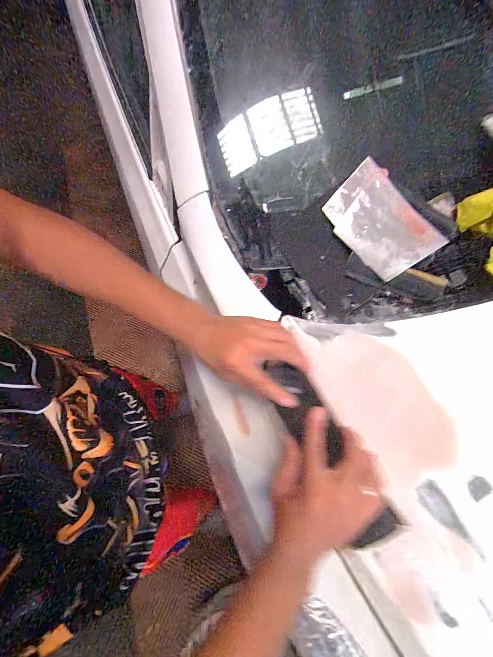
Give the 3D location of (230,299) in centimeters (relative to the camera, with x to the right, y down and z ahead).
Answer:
(-2.4, -4.4, 41.4)

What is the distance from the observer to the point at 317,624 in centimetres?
37.4

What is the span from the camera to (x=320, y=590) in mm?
373

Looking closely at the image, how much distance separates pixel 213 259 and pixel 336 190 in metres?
0.218

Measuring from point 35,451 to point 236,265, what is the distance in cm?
31.5

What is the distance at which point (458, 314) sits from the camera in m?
0.387

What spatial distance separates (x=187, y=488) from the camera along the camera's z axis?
497 mm

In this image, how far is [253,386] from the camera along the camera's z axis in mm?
335

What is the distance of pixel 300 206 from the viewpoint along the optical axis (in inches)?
16.72

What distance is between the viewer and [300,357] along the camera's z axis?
0.332m

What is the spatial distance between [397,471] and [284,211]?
1.310 ft

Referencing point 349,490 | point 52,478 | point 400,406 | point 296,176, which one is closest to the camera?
point 52,478

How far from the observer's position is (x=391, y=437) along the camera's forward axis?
356mm

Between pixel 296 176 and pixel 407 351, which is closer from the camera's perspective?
pixel 407 351

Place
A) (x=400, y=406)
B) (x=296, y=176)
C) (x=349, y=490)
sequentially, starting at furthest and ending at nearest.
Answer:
1. (x=296, y=176)
2. (x=400, y=406)
3. (x=349, y=490)

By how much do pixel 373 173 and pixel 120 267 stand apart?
38.7 cm

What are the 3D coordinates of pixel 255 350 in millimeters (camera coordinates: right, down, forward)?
(11, 26, 317)

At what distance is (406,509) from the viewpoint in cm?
32.8

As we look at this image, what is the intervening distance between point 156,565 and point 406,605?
336 mm

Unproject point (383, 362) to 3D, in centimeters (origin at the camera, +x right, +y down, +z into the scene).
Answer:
(19.2, 4.8, 37.7)

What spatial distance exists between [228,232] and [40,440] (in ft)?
1.173

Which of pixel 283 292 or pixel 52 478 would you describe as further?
pixel 283 292

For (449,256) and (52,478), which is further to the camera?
(449,256)
